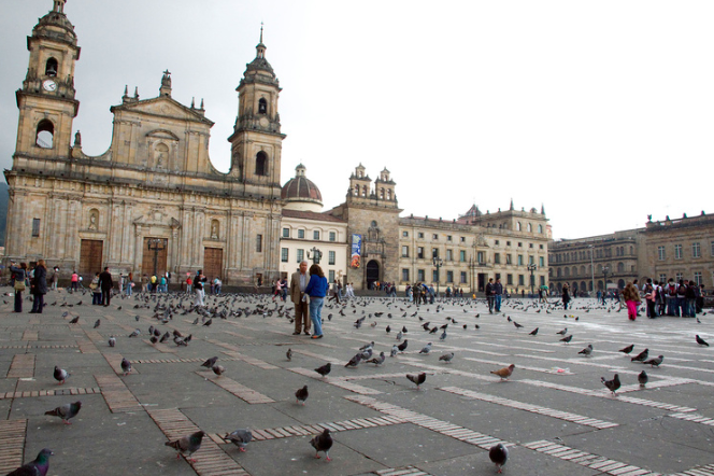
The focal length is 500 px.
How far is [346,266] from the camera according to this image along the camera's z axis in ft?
201

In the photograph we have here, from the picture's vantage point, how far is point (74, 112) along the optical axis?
43.2 metres

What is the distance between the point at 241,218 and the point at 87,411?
44888mm

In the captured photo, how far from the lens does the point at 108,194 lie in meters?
43.4

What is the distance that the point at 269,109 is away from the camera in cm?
5078

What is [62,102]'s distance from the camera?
41844mm

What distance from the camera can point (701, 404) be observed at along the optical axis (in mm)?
4695

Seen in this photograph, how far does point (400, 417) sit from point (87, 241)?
44.8 metres

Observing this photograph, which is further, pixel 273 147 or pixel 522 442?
pixel 273 147

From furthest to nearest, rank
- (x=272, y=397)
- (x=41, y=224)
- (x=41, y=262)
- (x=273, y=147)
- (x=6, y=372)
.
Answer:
(x=273, y=147) → (x=41, y=224) → (x=41, y=262) → (x=6, y=372) → (x=272, y=397)

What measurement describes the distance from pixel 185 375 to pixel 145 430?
2.23 metres

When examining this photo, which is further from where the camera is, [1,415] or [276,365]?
[276,365]

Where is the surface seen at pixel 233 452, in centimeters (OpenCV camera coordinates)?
(-80, 140, 325)

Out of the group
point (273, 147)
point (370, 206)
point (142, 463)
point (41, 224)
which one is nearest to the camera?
point (142, 463)

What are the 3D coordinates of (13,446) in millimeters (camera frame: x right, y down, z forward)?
(-2234, 1353, 3238)

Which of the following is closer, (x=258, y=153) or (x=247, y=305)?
(x=247, y=305)

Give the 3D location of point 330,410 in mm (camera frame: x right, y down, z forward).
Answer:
(-229, 1501, 4332)

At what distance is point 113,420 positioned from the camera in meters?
3.90

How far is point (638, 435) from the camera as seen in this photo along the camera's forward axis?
145 inches

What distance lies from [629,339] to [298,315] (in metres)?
7.30

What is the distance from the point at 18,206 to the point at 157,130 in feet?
42.1

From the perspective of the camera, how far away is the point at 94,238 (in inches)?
1676

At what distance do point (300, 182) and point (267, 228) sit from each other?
22853mm
